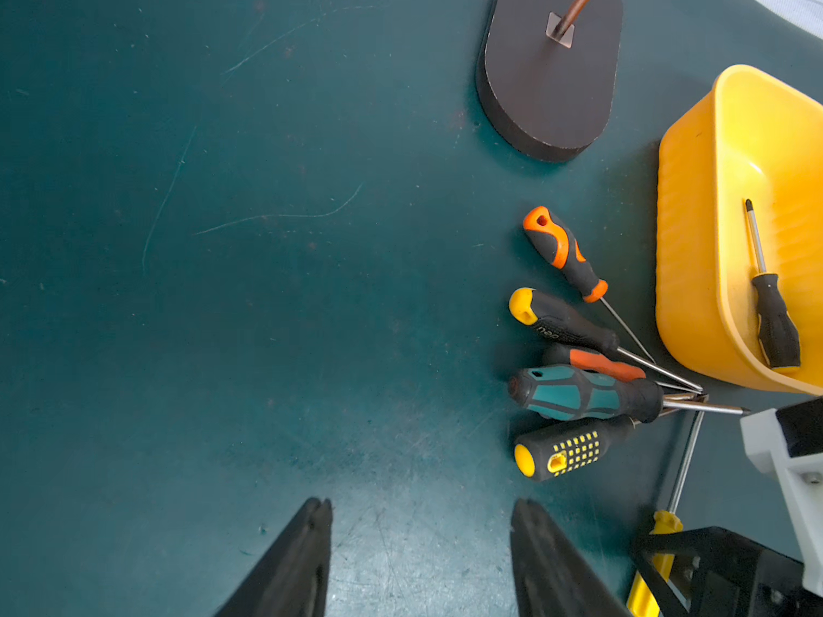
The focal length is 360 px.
Looking at this frame, how far are the fingertips from the black-handled screwdriver @ (777, 331)? In centimeters, please. Answer in JSON. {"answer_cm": 37.2}
